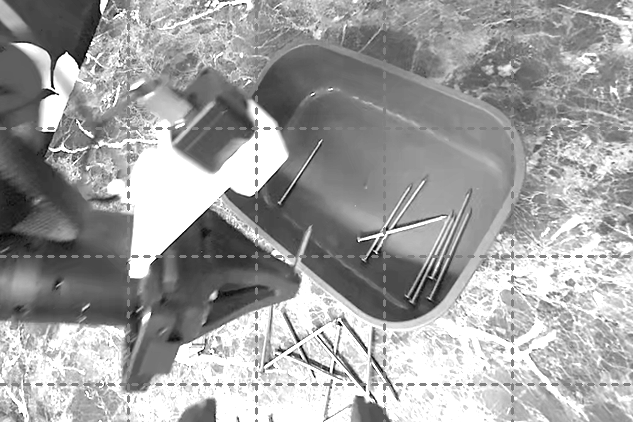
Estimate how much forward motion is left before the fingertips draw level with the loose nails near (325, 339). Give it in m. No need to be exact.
0.21 metres
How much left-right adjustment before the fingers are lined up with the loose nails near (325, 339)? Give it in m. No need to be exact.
right by 0.04 metres
